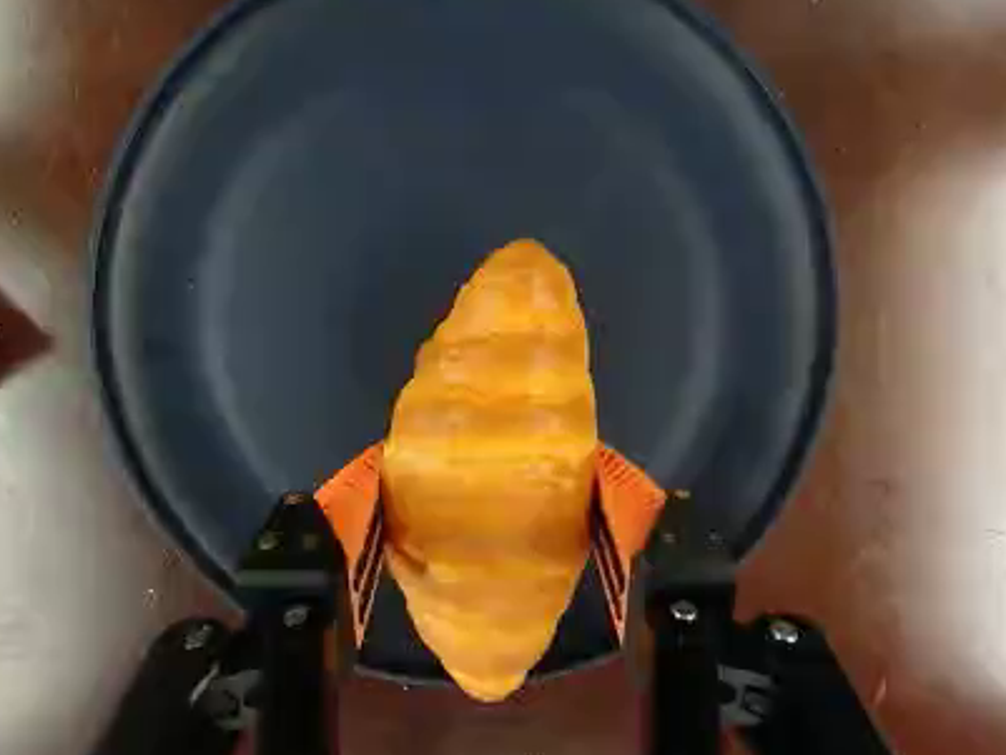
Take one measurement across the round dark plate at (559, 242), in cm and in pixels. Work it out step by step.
Physical span ~ 25.1 cm
Edge pixels: (93, 279), (825, 222)
Span in the image = sqrt((825 - 93)**2 + (279 - 222)**2) = 734 px
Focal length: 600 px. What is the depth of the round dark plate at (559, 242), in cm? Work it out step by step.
Depth = focal length * physical span / span in the image = 600 * 25.1 / 734 = 20.5 cm
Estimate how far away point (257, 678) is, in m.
0.115
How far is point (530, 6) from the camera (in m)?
0.195
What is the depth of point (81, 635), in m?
0.243
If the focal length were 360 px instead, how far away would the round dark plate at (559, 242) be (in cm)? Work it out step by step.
Depth = focal length * physical span / span in the image = 360 * 25.1 / 734 = 12.3 cm
